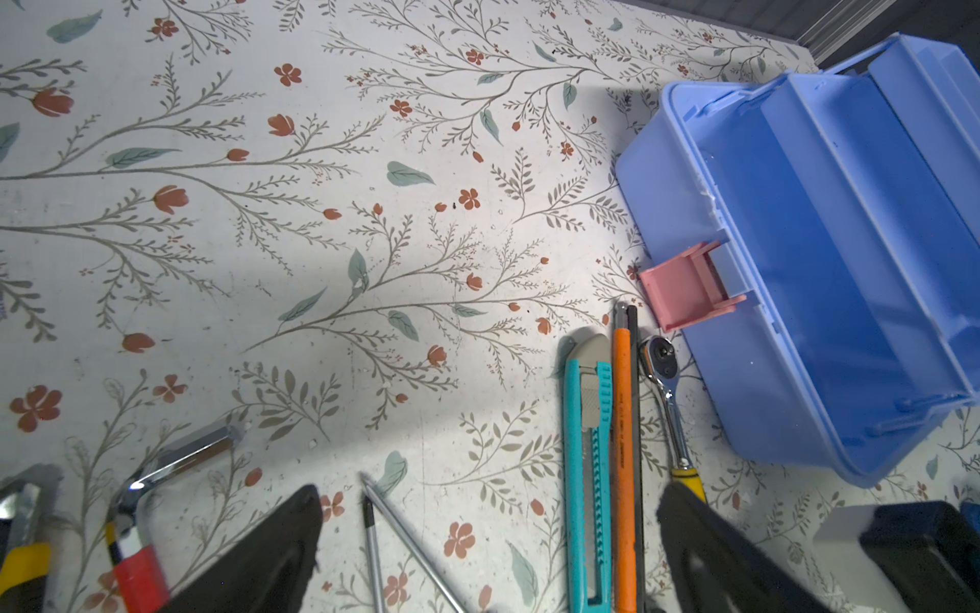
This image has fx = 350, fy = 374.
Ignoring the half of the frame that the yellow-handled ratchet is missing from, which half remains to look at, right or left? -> Right.
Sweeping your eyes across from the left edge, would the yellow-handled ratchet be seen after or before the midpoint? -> After.
